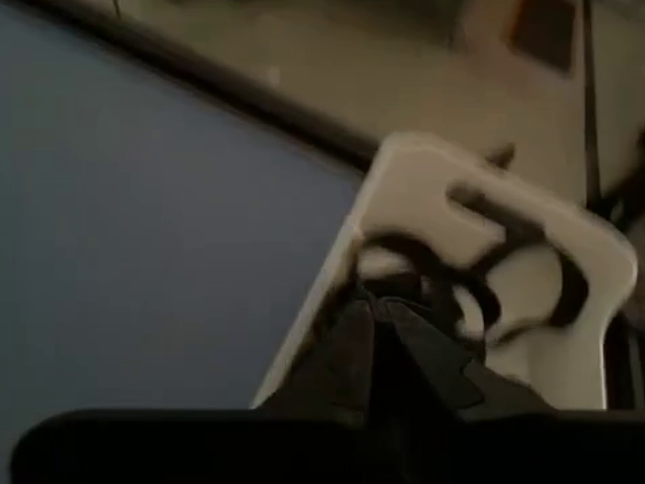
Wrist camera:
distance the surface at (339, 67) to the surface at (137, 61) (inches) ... 69
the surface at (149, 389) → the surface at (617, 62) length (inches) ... 140
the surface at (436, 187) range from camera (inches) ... 9
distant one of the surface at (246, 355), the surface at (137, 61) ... surface at (137, 61)
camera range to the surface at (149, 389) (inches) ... 8
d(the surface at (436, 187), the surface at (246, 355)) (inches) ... 5
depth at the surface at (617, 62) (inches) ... 111
